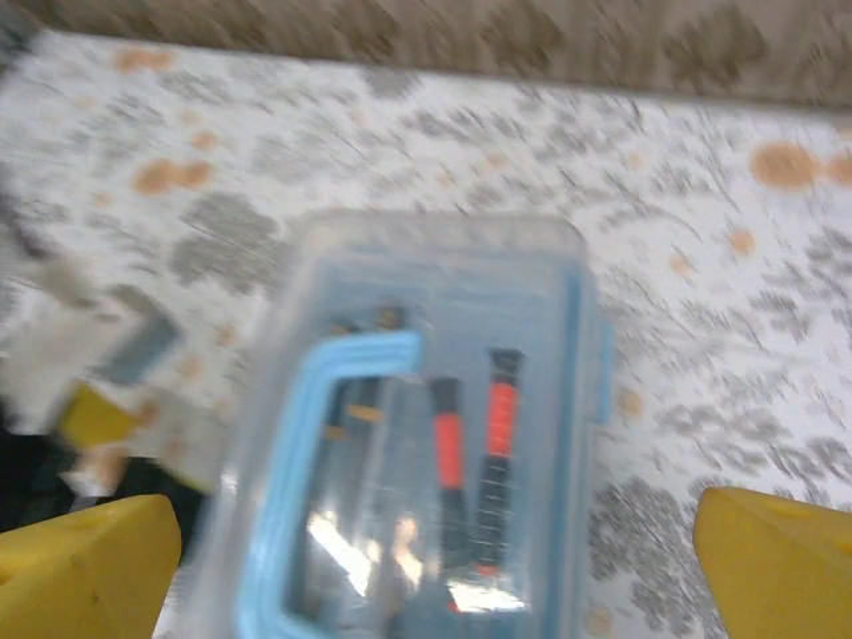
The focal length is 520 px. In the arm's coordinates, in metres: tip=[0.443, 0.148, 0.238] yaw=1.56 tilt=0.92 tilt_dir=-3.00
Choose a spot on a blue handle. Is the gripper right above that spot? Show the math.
Blue handle: pixel (304, 451)
Where the gripper would land: (497, 549)
Gap right in the picture ≈ -0.071 m
Gap up in the picture ≈ 0.036 m
Picture right, in the arm's axes = (cos(yaw), sin(yaw)) = (cos(1.56), sin(1.56)) = (0.011, 1.000)
Picture up, in the arm's axes = (-sin(yaw), cos(yaw)) = (-1.000, 0.011)
Move = gap right · picture right + gap up · picture up = -0.071 · (0.011, 1.000) + 0.036 · (-1.000, 0.011) = (-0.037, -0.071) m
Goal = tip + move = (0.443, 0.148) + (-0.037, -0.071) = (0.406, 0.077) m
Length of the move = √((-0.037)² + (-0.071)²) = 0.080 m
Lined up (within 0.02 m)? 0.080 ≥ 0.02, so no
